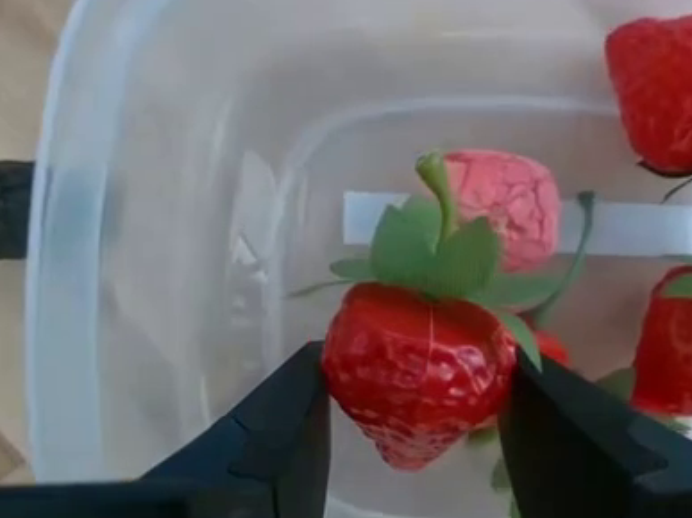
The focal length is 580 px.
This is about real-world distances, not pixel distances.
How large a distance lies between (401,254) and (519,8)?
0.07 meters

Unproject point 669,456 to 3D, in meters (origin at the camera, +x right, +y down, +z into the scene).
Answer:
(0.036, 0.022, 0.062)

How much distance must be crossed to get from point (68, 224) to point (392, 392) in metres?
0.10

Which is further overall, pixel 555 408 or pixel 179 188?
pixel 179 188

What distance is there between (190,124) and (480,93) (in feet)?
0.23

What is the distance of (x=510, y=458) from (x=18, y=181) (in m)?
0.12

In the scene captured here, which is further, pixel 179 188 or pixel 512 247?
pixel 179 188

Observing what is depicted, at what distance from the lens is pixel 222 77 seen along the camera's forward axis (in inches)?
5.51

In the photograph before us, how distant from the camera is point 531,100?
136mm

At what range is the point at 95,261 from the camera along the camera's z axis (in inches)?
5.65

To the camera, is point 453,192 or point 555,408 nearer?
point 555,408

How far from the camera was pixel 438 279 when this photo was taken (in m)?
0.10

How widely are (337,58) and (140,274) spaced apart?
0.231ft

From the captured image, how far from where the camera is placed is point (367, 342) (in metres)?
0.09

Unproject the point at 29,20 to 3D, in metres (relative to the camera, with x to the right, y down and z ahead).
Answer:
(-0.076, -0.057, 0.142)

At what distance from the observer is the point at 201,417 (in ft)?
0.47

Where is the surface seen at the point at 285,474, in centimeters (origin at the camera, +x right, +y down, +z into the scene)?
(-0.7, 2.4, 6.5)

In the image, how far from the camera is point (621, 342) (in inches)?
5.37

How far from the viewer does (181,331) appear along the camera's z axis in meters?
0.14

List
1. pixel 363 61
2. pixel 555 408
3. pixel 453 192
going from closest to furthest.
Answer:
pixel 555 408, pixel 453 192, pixel 363 61

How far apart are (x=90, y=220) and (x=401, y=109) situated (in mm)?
80

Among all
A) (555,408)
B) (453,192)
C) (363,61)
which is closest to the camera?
(555,408)

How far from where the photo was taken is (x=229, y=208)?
141mm
